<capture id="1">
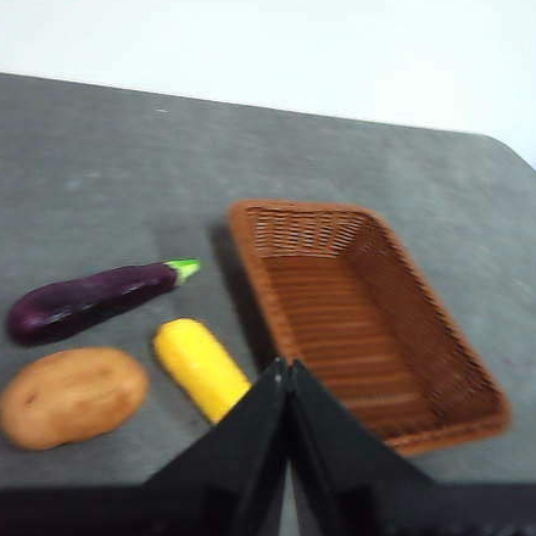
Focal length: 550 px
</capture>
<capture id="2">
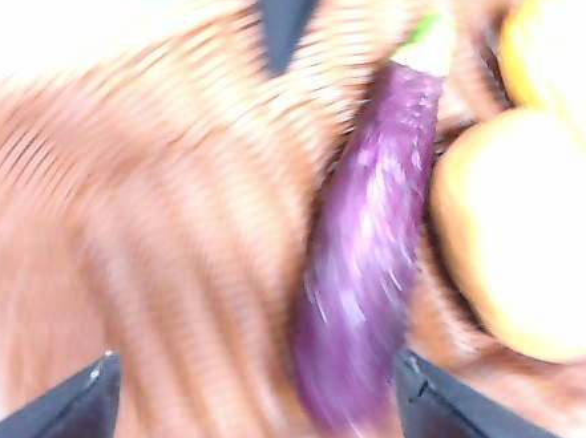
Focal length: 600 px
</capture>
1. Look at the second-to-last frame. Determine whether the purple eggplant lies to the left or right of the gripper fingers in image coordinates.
left
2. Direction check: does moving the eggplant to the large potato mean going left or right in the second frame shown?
right
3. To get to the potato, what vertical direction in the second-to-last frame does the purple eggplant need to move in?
down
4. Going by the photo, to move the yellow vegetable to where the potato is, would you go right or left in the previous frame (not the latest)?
left
